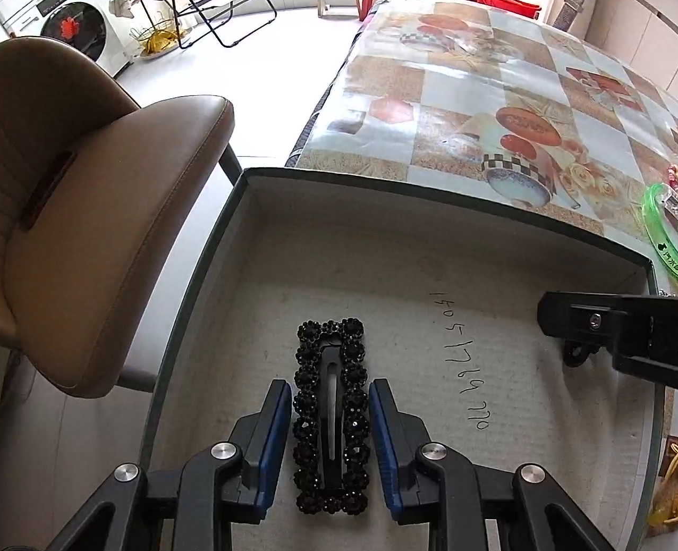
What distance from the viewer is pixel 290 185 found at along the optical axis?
14.4 centimetres

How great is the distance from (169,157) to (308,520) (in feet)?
1.449

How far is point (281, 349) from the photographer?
5.39 inches

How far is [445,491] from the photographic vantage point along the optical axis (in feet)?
0.194

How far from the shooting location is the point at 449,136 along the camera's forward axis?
7.50 inches

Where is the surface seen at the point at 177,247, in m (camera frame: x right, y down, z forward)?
(-0.454, -0.085, 0.844)

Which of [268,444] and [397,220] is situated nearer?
[268,444]

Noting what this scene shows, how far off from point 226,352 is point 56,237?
44.1cm

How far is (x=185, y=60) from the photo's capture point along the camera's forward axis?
4.493ft

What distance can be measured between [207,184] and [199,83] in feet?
2.340

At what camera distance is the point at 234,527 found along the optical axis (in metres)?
0.104

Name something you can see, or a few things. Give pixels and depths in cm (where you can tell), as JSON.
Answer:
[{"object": "chair", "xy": [34, 218]}, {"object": "snap clip", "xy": [331, 415], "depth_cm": 11.6}, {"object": "box", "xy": [433, 192], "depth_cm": 13.2}]

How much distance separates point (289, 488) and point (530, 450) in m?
0.105

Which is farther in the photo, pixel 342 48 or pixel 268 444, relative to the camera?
pixel 342 48

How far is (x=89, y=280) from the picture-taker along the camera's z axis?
1.025 feet

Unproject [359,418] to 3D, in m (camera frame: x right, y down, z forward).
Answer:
(0.008, 0.053, 0.115)

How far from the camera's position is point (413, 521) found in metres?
0.060

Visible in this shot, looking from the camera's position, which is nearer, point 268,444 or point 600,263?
point 268,444
